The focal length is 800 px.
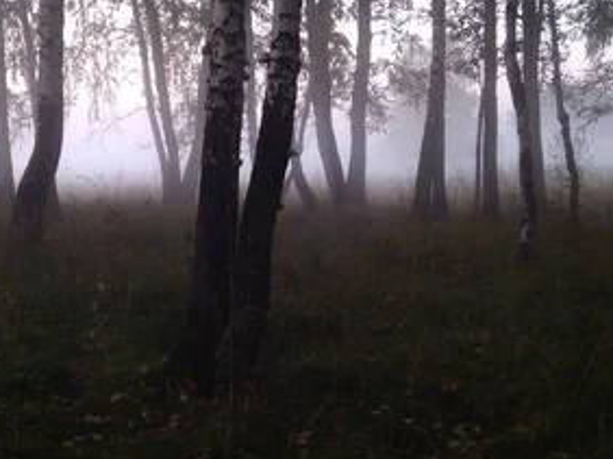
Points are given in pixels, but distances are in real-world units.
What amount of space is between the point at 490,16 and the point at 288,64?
998 centimetres

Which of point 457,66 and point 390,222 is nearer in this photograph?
point 390,222

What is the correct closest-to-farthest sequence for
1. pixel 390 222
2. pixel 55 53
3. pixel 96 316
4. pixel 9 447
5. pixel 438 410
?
pixel 9 447
pixel 438 410
pixel 96 316
pixel 55 53
pixel 390 222

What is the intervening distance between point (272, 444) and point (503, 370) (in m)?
2.31

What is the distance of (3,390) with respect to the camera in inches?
235

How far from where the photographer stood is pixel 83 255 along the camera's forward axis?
965 cm

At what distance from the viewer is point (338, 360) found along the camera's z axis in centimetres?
665

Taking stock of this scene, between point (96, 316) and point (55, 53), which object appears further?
point (55, 53)

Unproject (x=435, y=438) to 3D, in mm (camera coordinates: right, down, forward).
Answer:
(876, 1433, 5651)

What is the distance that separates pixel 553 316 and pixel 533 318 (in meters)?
0.17

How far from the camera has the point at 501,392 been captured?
626 centimetres

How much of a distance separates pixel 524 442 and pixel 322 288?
3713 millimetres

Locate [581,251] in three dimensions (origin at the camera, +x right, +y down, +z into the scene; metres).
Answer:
(3.41, 0.26, 10.39)

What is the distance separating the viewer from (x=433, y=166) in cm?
1513

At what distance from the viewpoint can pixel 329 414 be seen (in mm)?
5855

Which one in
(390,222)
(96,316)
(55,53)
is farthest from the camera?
(390,222)

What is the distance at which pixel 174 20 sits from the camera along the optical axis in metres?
20.2

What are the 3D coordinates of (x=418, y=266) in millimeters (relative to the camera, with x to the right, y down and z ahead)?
(1350, 446, 9971)

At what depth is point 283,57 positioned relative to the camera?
20.7 ft

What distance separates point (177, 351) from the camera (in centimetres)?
636

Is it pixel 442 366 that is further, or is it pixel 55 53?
pixel 55 53

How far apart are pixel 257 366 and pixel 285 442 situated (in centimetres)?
134

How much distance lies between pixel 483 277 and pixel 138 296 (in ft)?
13.2
